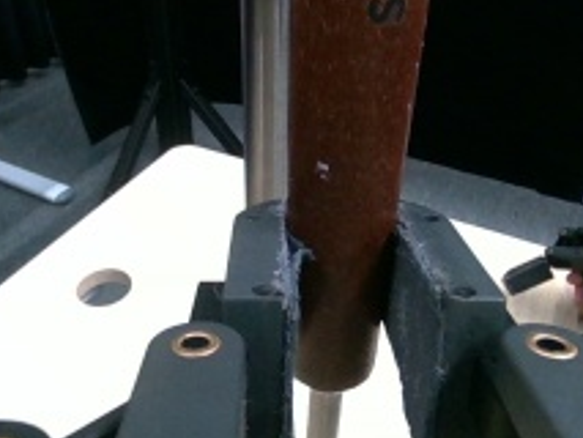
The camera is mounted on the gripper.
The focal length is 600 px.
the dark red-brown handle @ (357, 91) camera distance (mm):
80
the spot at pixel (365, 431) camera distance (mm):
437
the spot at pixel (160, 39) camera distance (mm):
1398
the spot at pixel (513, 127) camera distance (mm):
1292
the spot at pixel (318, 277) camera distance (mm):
97
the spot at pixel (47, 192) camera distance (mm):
1672
